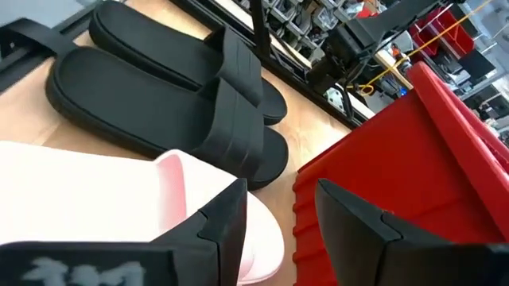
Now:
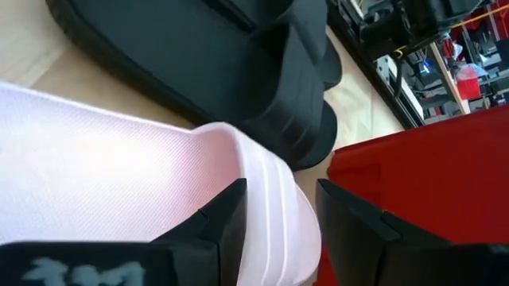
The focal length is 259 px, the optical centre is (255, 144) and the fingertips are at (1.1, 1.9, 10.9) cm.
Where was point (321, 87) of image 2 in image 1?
[260, 118]
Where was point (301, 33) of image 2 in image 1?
[233, 83]
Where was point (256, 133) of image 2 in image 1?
[205, 156]
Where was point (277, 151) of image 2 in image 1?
[228, 169]
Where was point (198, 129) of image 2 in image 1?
[158, 159]
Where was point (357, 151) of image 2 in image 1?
[313, 165]
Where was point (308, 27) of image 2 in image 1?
[241, 77]
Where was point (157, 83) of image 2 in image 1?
[125, 133]
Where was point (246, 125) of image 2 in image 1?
[195, 151]
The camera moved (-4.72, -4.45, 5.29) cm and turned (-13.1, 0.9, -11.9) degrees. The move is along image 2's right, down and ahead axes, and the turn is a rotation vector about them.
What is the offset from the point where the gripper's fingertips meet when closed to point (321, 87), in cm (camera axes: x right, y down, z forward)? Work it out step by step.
Match in image 1: (260, 118)
Lens distortion: small
Without the rotation = (260, 118) rotated by (13.1, -0.9, 11.9) degrees = (268, 57)
Shift in x = 268 − 321 = -53 px
Pixels from centre = 268 − 255 = 13 px
Depth = (focal length × move right − pixels from centre × move ahead) ÷ shift = (259 × (-4.72) − 13 × 5.29) ÷ (-53) = (-1222.48 − 68.77) ÷ (-53) = -1291.25 ÷ (-53) = 24.4 cm
Right of the camera = (x − centre x) × depth ÷ focal length = (321 − 255) × 24.4 ÷ 259 = 6.2 cm
Down from the camera = (y − centre y) × depth ÷ focal length = (87 − 144) × 24.4 ÷ 259 = -5.4 cm
Offset = (right, down, depth) − fingertips = (6.2, -5.4, 24.4) − (1.1, 1.9, 10.9) = (5.1, -7.3, 13.5) cm
Between the fingers? no
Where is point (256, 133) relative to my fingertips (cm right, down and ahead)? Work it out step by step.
Match in image 1: (205, 156)
Lens distortion: small
Without the rotation = (205, 156) rotated by (13.1, -0.9, 11.9) degrees = (205, 85)
Shift in x = 205 − 256 = -51 px
Pixels from centre = 205 − 255 = -50 px
Depth = (focal length × move right − pixels from centre × move ahead) ÷ shift = (259 × (-4.72) − (-50) × 5.29) ÷ (-51) = (-1222.48 − (-264.5)) ÷ (-51) = -957.98 ÷ (-51) = 18.8 cm
Right of the camera = (x − centre x) × depth ÷ focal length = (256 − 255) × 18.8 ÷ 259 = 0.1 cm
Down from the camera = (y − centre y) × depth ÷ focal length = (133 − 144) × 18.8 ÷ 259 = -0.8 cm
Offset = (right, down, depth) − fingertips = (0.1, -0.8, 18.8) − (1.1, 1.9, 10.9) = (-1.0, -2.7, 7.9) cm
Between the fingers? no
